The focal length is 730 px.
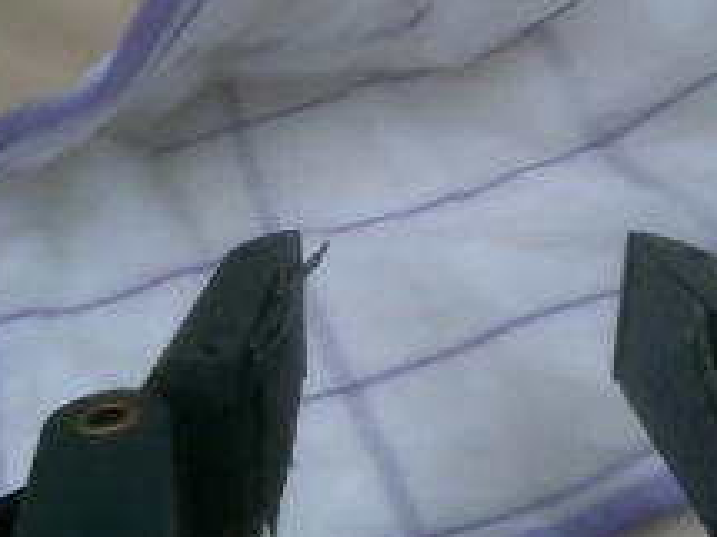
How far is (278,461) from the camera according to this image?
85 mm

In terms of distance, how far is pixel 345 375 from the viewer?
167 millimetres

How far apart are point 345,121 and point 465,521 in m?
0.112

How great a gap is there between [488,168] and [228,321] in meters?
0.124

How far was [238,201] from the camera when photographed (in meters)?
0.197

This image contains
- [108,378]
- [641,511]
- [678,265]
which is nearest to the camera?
[678,265]

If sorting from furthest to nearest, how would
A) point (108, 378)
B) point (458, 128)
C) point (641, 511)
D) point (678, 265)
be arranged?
point (458, 128), point (108, 378), point (641, 511), point (678, 265)

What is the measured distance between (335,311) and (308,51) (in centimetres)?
8.3

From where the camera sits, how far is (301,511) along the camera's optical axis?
0.506ft

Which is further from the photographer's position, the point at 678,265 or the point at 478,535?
the point at 478,535

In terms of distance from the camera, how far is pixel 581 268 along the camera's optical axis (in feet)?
0.560

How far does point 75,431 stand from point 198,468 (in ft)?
0.044

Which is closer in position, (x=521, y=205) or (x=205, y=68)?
(x=521, y=205)

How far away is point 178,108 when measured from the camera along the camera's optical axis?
217mm

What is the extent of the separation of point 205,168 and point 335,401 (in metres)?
0.080

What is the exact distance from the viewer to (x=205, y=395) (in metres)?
0.073

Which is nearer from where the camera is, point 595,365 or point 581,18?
point 595,365

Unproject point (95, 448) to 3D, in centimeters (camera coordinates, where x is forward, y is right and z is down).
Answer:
(6.5, -2.3, 1.6)

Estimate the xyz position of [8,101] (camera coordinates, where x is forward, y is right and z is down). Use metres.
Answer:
(0.231, -0.110, -0.053)

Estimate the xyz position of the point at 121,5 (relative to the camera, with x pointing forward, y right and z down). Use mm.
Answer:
(247, -80, -90)

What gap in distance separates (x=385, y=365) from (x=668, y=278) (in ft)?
0.293

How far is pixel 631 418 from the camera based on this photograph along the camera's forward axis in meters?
0.152

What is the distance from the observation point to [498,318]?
16.8 cm
